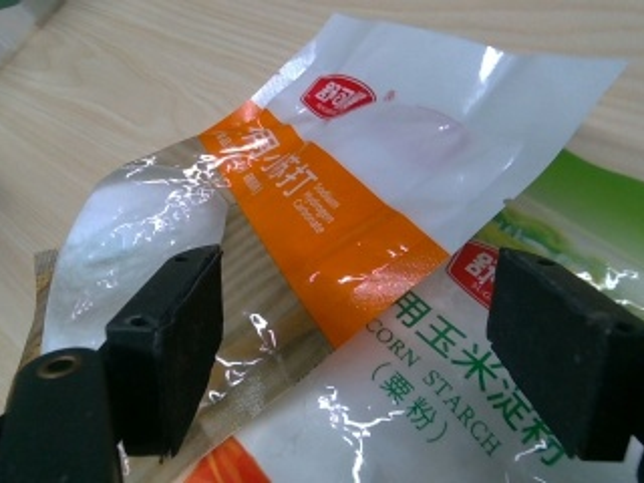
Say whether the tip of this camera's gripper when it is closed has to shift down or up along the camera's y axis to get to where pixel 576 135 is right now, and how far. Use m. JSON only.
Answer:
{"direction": "up", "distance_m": 0.046}

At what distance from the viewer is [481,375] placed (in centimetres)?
11.4

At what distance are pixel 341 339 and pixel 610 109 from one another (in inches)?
5.29

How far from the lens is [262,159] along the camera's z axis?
0.175 meters

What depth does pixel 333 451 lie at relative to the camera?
4.13 inches

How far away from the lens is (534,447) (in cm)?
10.6

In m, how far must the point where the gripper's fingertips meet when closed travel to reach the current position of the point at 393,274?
0.022

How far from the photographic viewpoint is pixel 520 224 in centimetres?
14.0

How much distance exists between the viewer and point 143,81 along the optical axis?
0.255 meters

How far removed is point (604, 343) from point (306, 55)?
0.191 m

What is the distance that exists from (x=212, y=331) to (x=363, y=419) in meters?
0.046

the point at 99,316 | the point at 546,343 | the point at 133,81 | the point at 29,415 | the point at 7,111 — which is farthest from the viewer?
the point at 7,111

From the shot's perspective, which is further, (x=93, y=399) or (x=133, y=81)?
(x=133, y=81)

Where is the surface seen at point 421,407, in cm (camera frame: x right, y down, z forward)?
(2.5, 4.2, 11.1)

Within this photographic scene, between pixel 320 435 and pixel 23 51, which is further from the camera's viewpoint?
pixel 23 51

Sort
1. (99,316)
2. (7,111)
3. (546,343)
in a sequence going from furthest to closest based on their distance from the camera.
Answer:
(7,111) > (99,316) > (546,343)

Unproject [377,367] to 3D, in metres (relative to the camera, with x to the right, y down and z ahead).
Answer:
(0.015, 0.033, 0.116)

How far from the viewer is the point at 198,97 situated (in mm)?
235

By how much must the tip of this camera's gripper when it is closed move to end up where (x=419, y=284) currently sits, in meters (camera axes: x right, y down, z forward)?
(0.022, 0.006, 0.019)

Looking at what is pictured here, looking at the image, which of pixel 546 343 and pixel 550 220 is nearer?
pixel 546 343

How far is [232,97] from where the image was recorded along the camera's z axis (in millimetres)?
227

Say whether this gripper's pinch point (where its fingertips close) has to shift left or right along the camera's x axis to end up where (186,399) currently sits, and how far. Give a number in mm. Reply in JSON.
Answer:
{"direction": "left", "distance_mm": 30}

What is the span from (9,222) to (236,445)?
21.1 centimetres

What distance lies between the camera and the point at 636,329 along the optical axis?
6.5 centimetres

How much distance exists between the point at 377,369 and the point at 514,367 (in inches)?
1.47

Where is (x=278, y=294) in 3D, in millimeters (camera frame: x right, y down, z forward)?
(-13, 16, 134)

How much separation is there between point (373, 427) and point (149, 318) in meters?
0.066
